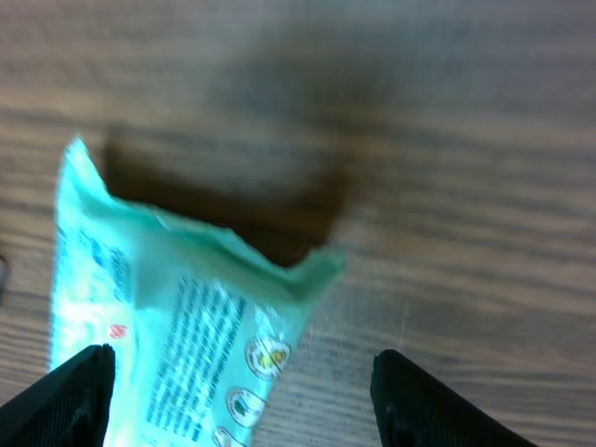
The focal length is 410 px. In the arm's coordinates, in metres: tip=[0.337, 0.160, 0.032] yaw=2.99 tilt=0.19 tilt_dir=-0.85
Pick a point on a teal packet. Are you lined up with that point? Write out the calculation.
Teal packet: at (170, 291)
Spot straight below the gripper: (249, 352)
Offset right in the picture ≈ -0.020 m
Offset up in the picture ≈ 0.014 m
Picture right, in the arm's axes = (cos(yaw), sin(yaw)) = (cos(2.99), sin(2.99)) = (-0.989, 0.151)
Picture up, in the arm's axes = (-sin(yaw), cos(yaw)) = (-0.151, -0.989)
Move = offset right · picture right + offset up · picture up = -0.020 · (-0.989, 0.151) + 0.014 · (-0.151, -0.989) = (0.018, -0.017) m
New position = tip + move = (0.337, 0.160) + (0.018, -0.017) = (0.355, 0.143) m
Length of the move = √(0.018² + (-0.017)²) = 0.025 m
Lined up (within 0.02 m)? 0.025 ≥ 0.02, so no
